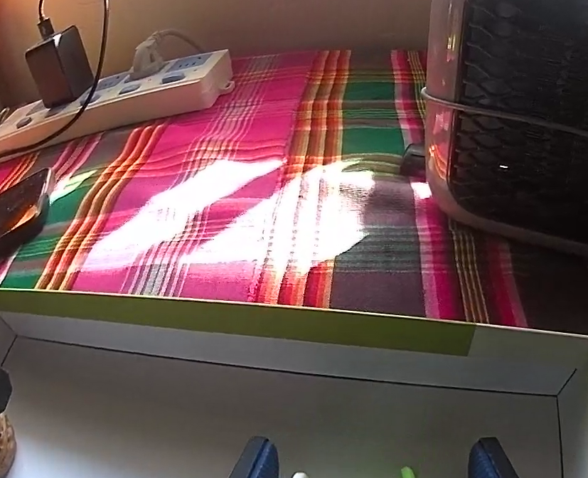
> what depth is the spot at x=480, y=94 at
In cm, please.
13.7cm
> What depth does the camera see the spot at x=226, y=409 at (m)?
0.135m
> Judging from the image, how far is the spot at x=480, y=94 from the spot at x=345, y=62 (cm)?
24.5cm
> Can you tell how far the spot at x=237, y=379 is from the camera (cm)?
14.2cm
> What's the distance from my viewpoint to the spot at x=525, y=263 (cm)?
16.4cm
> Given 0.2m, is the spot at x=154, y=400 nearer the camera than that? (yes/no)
yes
